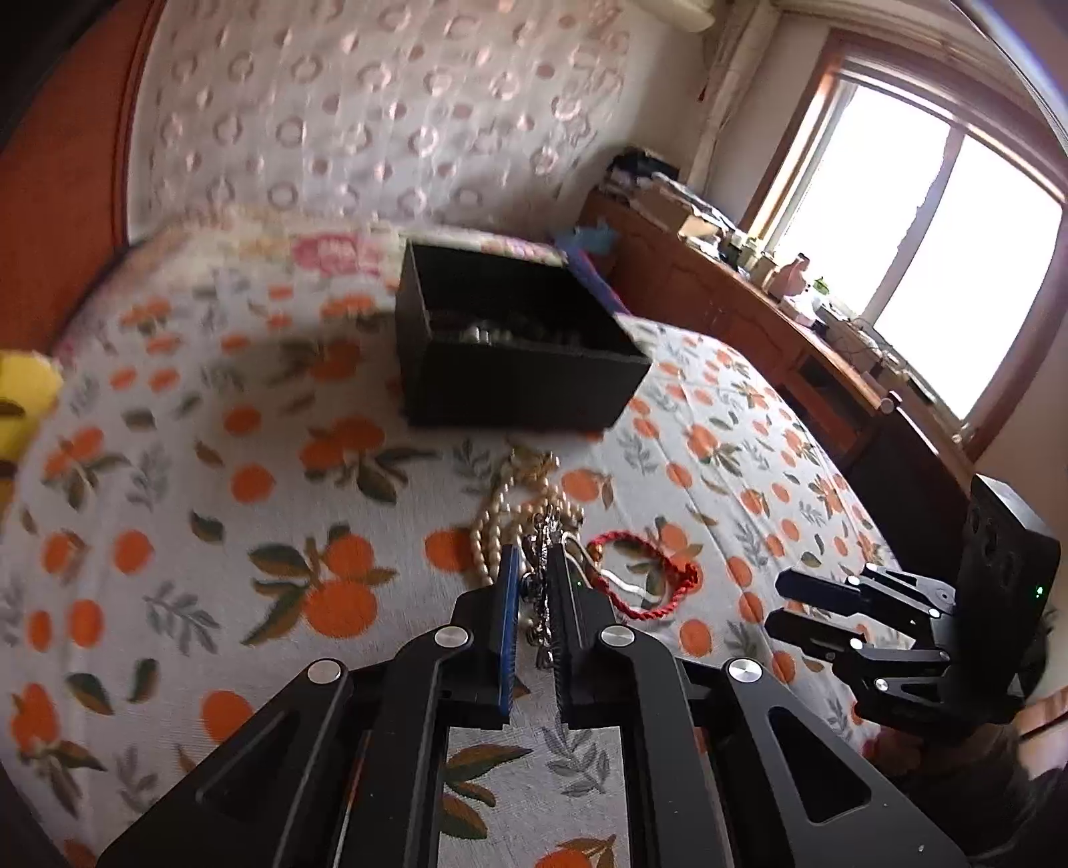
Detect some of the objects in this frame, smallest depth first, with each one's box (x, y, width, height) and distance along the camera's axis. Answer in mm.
1. pearl necklace: [471, 448, 113, 137]; 179 mm
2. black open box: [396, 242, 254, 189]; 186 mm
3. red braided bracelet: [587, 531, 112, 89]; 196 mm
4. cardboard box: [631, 186, 91, 52]; 1523 mm
5. wooden cabinet: [580, 192, 300, 275]; 1638 mm

